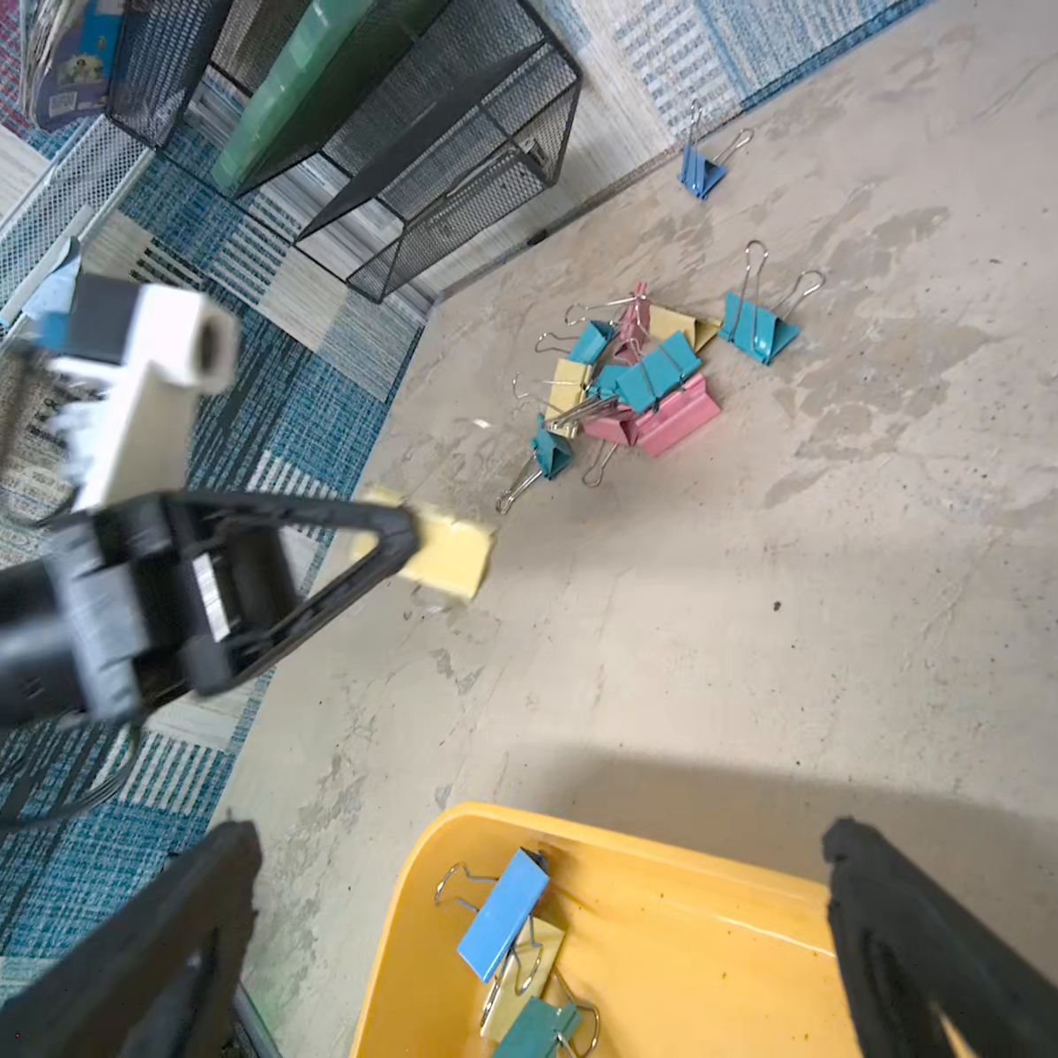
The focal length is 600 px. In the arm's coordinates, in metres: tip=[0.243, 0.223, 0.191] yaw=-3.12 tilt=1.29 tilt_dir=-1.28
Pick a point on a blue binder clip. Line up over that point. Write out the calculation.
Blue binder clip: at (754, 324)
Going straight down, the gripper lands at: (917, 981)
Offset right in the picture ≈ 0.033 m, ignoring height (the point only appears left of the landing spot because of the viewpoint)
Offset up in the picture ≈ 0.291 m
Picture right, in the arm's axes = (cos(yaw), sin(yaw)) = (cos(-3.12), sin(-3.12)) = (-1.000, -0.022)
Picture up, in the arm's axes = (-sin(yaw), cos(yaw)) = (0.022, -1.000)
Move = offset right * picture right + offset up * picture up = 0.033 * (-1.000, -0.022) + 0.291 * (0.022, -1.000) = (-0.027, -0.292) m
Target = tip + move = (0.243, 0.223) + (-0.027, -0.292) = (0.216, -0.069) m
Length of the move = sqrt((-0.027)^2 + (-0.292)^2) = 0.293 m
Lined up before the move (within 0.02 m)? 0.293 >= 0.02, so no
